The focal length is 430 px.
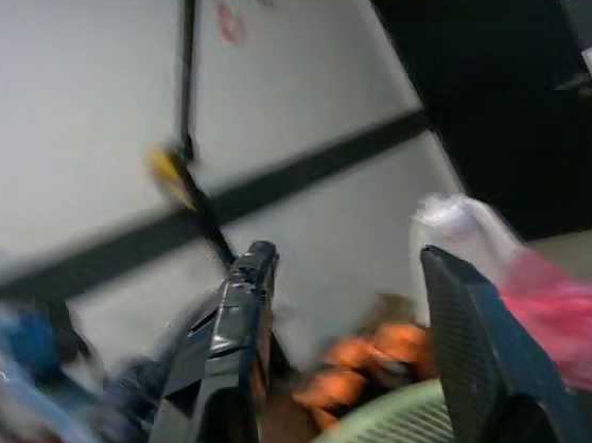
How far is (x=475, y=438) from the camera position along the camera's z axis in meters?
0.073

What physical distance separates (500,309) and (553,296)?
46.9 centimetres

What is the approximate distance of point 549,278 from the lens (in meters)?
0.474

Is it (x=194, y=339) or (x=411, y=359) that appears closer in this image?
(x=194, y=339)

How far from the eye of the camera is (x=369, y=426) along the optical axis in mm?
434

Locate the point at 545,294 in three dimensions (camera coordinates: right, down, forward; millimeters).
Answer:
(280, 81, 469)

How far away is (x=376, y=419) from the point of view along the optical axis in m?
0.434

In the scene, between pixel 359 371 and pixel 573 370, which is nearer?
pixel 573 370

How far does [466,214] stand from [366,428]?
294 millimetres

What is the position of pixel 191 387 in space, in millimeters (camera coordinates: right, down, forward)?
(-16, 25, 67)

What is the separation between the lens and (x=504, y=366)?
0.066 metres

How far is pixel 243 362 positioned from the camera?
0.069 metres

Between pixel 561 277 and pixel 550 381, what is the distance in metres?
0.507

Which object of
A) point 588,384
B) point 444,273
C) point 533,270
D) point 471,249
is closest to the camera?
point 444,273

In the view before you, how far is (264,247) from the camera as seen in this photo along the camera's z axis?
0.102 metres

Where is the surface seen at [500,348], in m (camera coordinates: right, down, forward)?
(0.033, 0.020, 0.069)

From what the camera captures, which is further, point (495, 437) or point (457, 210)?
point (457, 210)

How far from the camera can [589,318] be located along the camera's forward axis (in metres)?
0.410

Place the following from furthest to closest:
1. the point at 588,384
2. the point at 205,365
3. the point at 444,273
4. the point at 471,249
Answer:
the point at 471,249
the point at 588,384
the point at 444,273
the point at 205,365

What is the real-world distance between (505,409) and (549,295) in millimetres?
477

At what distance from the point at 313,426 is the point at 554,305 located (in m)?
0.320

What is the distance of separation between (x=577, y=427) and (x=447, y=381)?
31 mm

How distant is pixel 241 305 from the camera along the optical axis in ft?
0.262
